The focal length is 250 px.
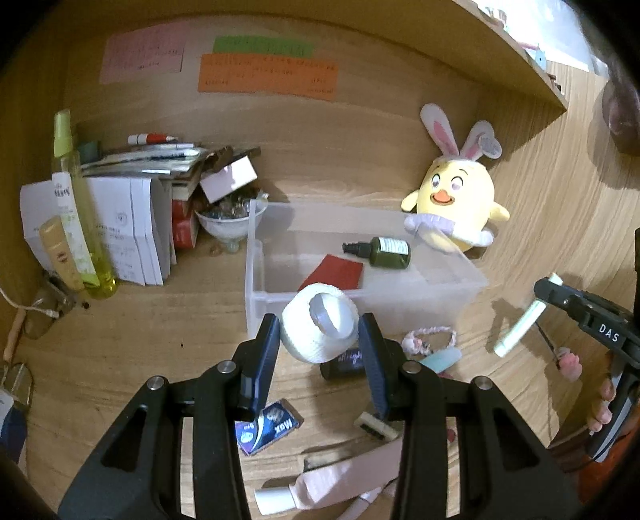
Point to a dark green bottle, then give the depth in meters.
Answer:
(380, 251), 0.323 meters

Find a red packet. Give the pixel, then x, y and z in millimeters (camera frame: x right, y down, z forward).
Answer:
(336, 272), at (21, 17, 307)

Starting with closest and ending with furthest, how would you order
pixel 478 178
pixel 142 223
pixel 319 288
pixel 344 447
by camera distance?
pixel 319 288, pixel 344 447, pixel 142 223, pixel 478 178

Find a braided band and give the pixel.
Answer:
(432, 336)

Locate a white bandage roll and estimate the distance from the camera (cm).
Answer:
[320, 328], 11.3 cm

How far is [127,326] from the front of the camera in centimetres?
19.4

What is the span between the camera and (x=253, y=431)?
0.145 metres

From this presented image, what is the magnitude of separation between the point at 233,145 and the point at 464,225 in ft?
1.256

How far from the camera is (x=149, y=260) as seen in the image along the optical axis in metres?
0.225

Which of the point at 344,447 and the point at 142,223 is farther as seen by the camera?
the point at 142,223

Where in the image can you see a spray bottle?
(76, 224)

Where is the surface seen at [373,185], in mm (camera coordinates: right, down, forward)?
(101, -140, 444)

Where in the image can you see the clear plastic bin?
[256,288]

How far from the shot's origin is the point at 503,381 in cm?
20.5

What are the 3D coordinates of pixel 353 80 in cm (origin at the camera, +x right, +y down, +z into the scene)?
(5.3, -28.6, 31.5)

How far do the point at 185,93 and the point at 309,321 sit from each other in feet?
1.185

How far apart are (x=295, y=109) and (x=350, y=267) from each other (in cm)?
25.1

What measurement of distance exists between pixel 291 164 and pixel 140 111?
267 mm

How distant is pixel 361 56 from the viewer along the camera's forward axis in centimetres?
28.9

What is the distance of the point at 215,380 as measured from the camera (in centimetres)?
6.7

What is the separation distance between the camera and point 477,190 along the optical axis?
338 millimetres

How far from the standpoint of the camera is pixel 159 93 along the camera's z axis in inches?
9.46

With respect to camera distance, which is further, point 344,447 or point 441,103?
point 441,103
